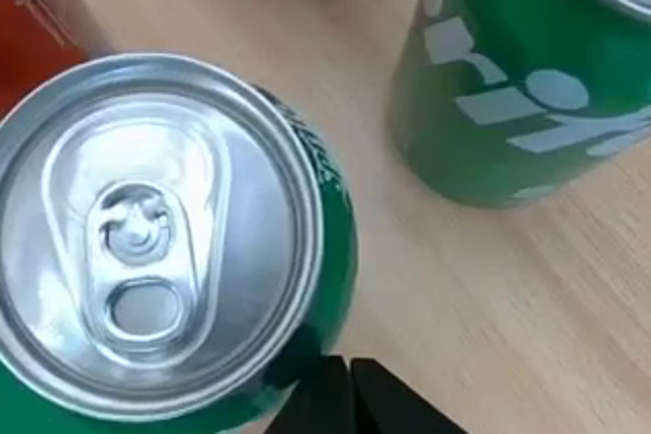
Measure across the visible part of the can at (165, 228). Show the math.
Actual span ≈ 5.3 cm
Edges: (74, 412), (240, 81)
Span in pixels = sqrt((240 - 74)^2 + (412 - 81)^2) = 370 px
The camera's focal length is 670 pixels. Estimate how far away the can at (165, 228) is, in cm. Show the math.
Depth = focal length * actual span / span in pixels = 670 * 5.3 / 370 = 9.6 cm
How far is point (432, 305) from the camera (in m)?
0.215
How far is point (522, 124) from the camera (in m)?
0.132
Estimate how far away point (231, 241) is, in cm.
9.6
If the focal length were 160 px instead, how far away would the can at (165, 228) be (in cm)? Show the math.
Depth = focal length * actual span / span in pixels = 160 * 5.3 / 370 = 2.3 cm
